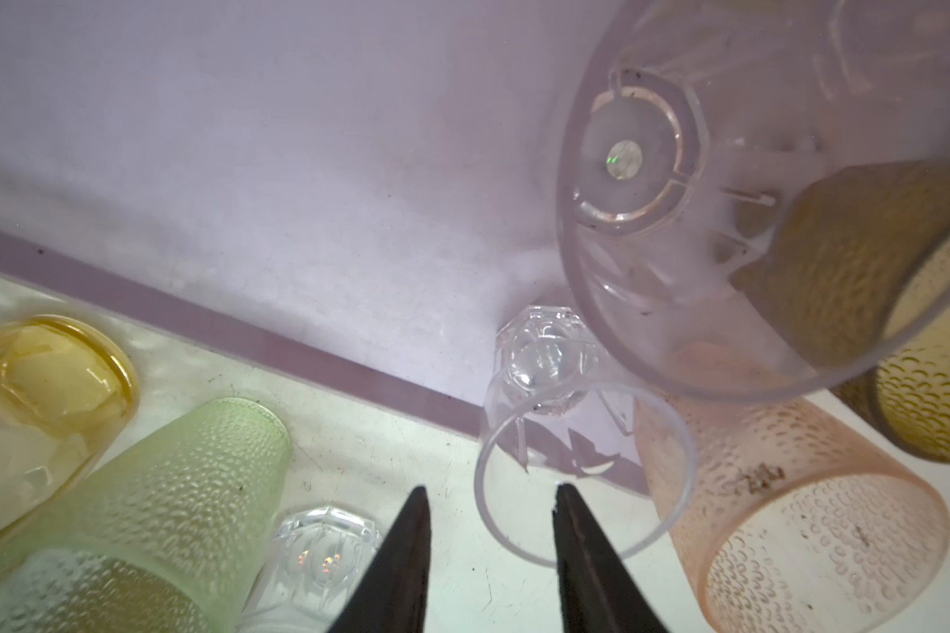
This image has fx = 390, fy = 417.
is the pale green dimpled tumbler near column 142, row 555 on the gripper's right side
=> no
